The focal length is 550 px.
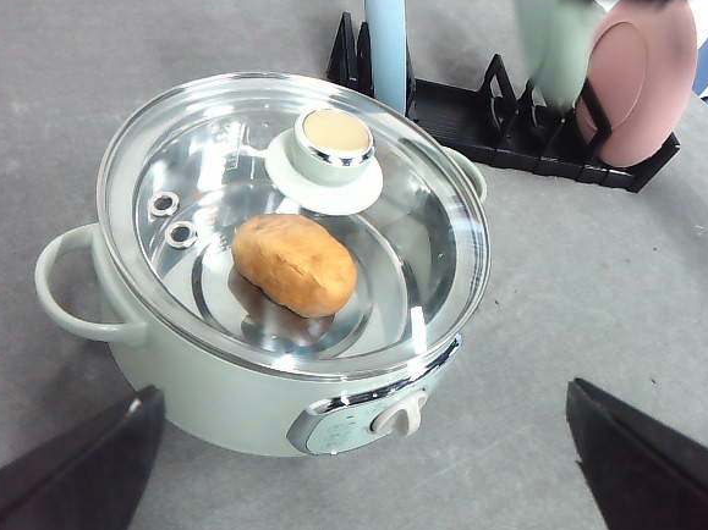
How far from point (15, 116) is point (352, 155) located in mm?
376

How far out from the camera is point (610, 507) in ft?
0.317

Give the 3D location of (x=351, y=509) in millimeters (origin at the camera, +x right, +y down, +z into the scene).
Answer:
(-2, 168, 383)

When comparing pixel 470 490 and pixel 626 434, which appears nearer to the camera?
pixel 626 434

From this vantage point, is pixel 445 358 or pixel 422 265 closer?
pixel 445 358

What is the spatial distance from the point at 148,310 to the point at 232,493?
0.155m

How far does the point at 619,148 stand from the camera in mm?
634

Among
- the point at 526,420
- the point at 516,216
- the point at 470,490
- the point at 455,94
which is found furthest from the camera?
the point at 455,94

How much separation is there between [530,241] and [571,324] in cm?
10.4

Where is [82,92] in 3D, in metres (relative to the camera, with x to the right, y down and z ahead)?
(-0.263, -0.168, 0.551)

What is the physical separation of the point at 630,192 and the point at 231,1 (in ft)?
1.846

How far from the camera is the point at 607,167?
0.675 m

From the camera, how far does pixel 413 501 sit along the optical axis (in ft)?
1.304

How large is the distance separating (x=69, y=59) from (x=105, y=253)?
1.217ft

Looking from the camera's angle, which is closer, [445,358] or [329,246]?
[445,358]

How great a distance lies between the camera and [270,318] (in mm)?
419

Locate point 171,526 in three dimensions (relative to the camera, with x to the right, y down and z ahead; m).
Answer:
(-0.112, 0.162, 0.349)

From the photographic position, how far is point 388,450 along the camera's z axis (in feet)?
1.362

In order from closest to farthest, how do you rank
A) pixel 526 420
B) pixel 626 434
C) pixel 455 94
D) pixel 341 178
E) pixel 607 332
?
pixel 626 434 < pixel 341 178 < pixel 526 420 < pixel 607 332 < pixel 455 94

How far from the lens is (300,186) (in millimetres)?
311

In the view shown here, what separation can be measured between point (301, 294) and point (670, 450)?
304 millimetres

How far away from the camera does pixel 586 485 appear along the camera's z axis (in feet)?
1.438

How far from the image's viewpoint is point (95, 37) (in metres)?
0.604
